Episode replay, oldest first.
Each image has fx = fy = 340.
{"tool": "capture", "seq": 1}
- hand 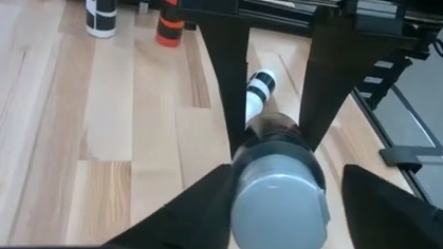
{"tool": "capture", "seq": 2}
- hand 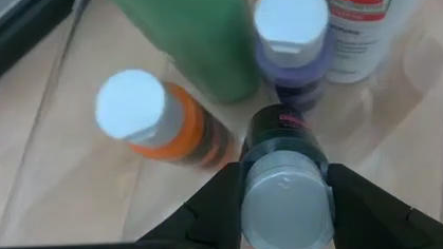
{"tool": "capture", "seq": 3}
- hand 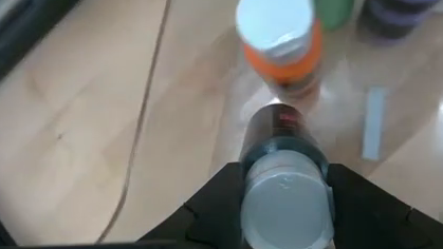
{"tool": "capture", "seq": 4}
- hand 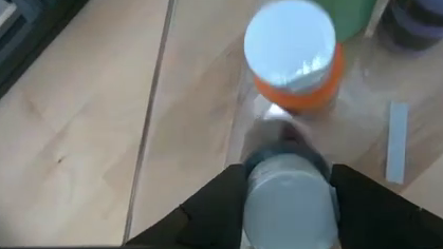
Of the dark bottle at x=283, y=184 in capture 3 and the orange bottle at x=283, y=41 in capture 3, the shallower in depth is the dark bottle.
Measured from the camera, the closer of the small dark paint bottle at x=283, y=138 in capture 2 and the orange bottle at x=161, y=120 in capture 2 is the small dark paint bottle.
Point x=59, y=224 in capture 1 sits 26.7 cm from the camera.
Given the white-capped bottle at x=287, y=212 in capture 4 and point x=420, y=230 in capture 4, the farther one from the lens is the white-capped bottle at x=287, y=212 in capture 4.
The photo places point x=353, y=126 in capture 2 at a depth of 20.5 cm.
